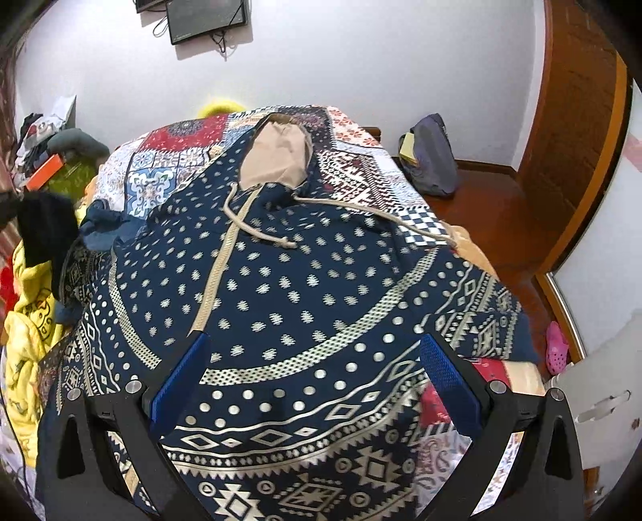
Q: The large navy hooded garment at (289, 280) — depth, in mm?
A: 245
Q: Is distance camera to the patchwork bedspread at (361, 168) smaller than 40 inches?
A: Yes.
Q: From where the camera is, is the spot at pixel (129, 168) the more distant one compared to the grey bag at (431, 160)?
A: No.
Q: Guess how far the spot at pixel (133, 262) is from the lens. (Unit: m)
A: 0.281
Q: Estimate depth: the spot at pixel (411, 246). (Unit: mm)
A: 272
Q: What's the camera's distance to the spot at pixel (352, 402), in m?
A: 0.172
